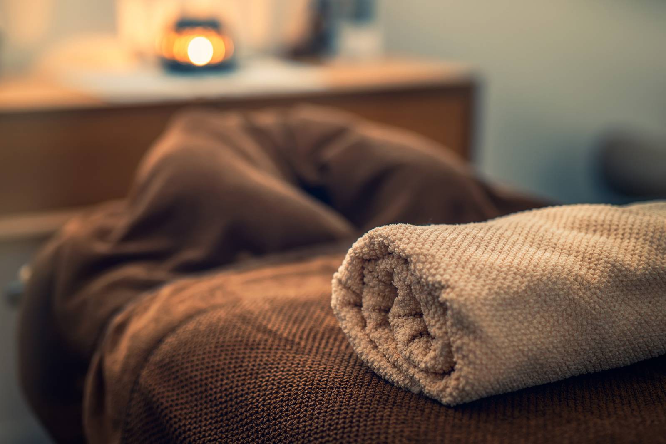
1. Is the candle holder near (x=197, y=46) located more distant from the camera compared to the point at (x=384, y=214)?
Yes
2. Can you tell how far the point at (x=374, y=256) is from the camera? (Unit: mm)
792 mm, roughly.
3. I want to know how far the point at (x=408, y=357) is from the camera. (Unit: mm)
Somewhere near 778 mm.
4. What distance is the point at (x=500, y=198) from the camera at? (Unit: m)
It's 1.060 m away.
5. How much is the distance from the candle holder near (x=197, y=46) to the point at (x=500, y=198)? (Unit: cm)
Somewhere around 57.5 cm.
